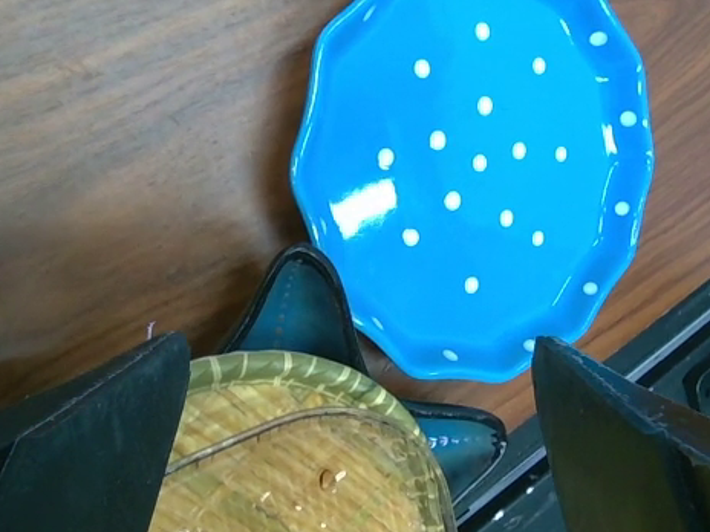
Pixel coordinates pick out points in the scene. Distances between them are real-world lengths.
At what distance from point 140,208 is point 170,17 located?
69mm

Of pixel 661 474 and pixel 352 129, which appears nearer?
pixel 661 474

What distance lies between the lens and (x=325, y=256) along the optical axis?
0.207m

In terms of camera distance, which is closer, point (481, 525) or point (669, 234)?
point (481, 525)

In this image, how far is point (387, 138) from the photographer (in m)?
0.246

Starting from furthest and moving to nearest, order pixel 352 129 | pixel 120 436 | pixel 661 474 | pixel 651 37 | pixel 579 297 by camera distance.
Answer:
pixel 651 37, pixel 579 297, pixel 352 129, pixel 120 436, pixel 661 474

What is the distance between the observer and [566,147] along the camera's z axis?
0.953ft

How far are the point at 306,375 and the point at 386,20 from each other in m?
0.142

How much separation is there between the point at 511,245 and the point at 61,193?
19.2 cm

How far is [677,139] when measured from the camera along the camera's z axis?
34.4cm

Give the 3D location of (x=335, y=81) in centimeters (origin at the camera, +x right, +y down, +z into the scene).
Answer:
(-0.7, -7.1, 22.8)

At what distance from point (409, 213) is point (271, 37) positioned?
0.090m

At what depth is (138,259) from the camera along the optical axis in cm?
22.0

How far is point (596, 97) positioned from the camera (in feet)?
0.959

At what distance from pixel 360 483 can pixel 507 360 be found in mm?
94

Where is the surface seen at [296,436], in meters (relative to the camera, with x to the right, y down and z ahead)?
(-0.021, 0.060, 0.214)

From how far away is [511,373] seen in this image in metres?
0.277

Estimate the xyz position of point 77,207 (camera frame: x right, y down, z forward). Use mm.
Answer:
(-95, -20, 209)

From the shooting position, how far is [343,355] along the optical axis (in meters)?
0.219

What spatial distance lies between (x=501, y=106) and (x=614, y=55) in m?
0.068

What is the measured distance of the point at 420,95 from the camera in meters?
0.250

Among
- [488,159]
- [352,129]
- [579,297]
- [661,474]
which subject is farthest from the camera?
[579,297]

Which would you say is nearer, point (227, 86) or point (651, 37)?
point (227, 86)
